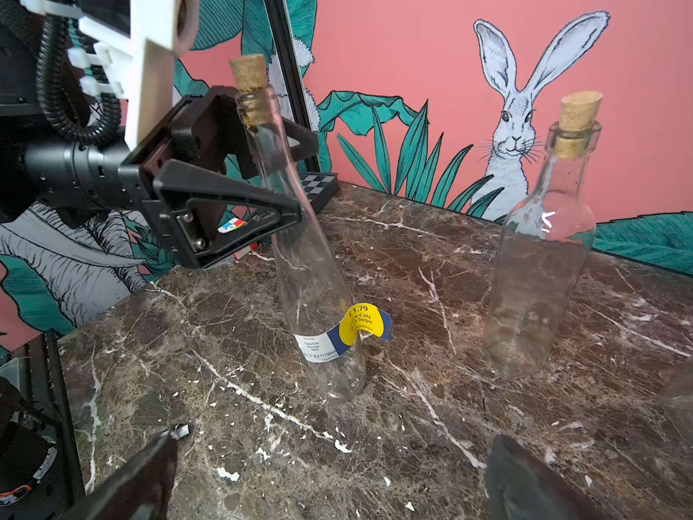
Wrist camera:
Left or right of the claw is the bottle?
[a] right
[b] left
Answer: [b] left
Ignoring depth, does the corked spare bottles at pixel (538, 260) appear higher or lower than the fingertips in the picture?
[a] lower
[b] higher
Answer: [b] higher
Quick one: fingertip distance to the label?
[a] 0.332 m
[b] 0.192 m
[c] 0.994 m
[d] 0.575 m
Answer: [b] 0.192 m
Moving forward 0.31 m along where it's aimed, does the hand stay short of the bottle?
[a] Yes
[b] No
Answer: [b] No
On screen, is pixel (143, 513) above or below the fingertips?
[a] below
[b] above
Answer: [a] below
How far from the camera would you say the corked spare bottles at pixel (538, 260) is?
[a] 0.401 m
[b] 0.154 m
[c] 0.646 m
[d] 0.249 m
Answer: [d] 0.249 m
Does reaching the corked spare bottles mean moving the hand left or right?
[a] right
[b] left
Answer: [a] right
